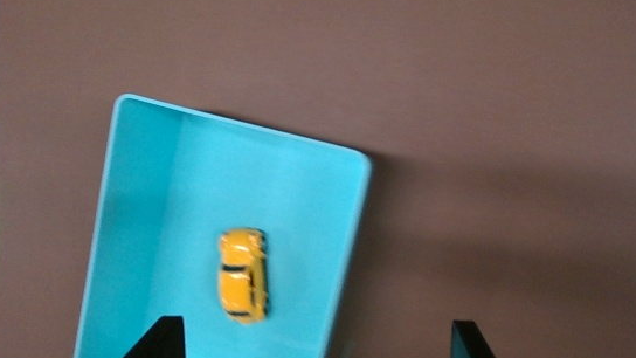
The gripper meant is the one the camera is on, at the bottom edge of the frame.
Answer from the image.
the teal bin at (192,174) separation from fingertips: 38.8 centimeters
fingertips → the yellow beetle car: 33.6 centimeters
